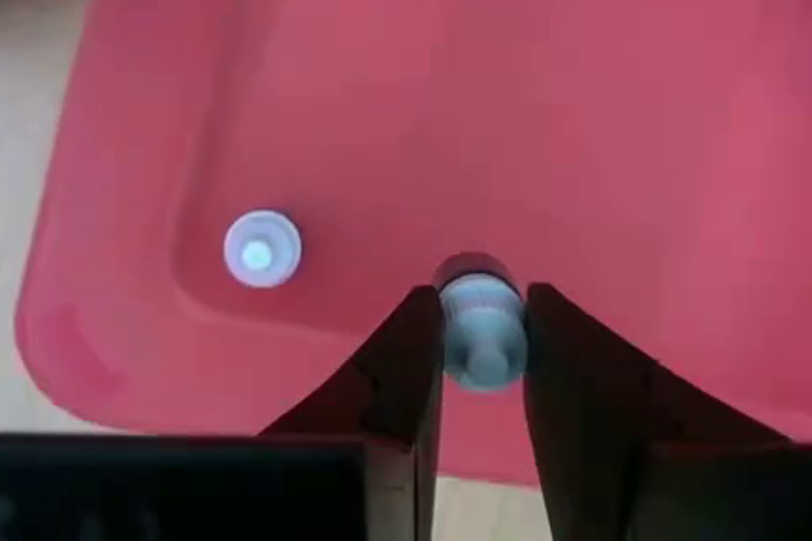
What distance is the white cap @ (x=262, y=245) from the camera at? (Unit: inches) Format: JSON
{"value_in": 6.4}
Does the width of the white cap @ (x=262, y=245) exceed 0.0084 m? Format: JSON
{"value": true}
